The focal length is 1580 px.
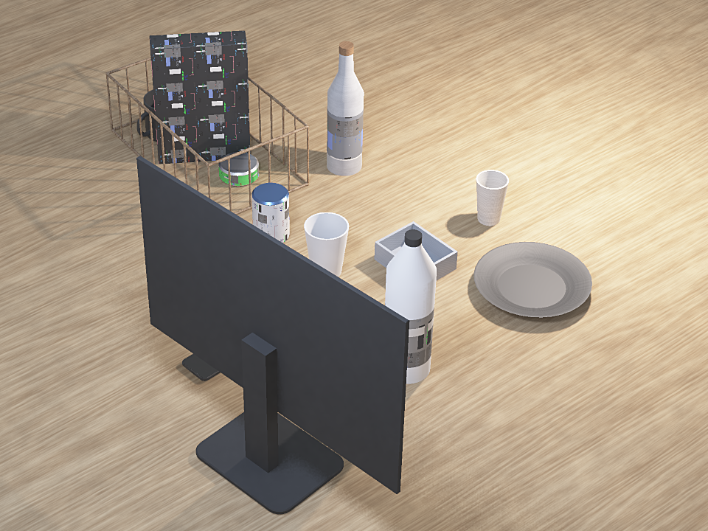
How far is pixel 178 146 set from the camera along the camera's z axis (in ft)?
11.023

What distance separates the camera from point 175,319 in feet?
8.892

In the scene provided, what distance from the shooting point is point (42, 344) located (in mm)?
2932

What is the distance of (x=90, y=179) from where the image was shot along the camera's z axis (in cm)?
333.6

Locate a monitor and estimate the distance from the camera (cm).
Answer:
(275,347), 252.3 cm

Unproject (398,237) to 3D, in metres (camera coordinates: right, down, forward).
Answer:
(0.089, -0.055, 3.156)

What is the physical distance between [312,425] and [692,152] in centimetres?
131.2

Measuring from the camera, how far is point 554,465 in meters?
2.717

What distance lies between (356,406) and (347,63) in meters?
0.997

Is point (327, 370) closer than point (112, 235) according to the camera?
Yes

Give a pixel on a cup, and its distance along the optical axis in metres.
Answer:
[490, 196], 3.180 metres

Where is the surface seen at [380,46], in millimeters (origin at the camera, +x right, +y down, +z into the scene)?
(65, -526, 3775)

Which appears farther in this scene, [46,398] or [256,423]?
[46,398]

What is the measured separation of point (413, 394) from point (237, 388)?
1.047ft

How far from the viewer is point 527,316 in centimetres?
298.5

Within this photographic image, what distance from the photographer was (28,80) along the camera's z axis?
3.631 meters

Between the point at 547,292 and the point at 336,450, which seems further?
the point at 547,292

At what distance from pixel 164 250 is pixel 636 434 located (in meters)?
0.888

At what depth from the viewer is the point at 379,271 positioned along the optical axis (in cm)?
311.6
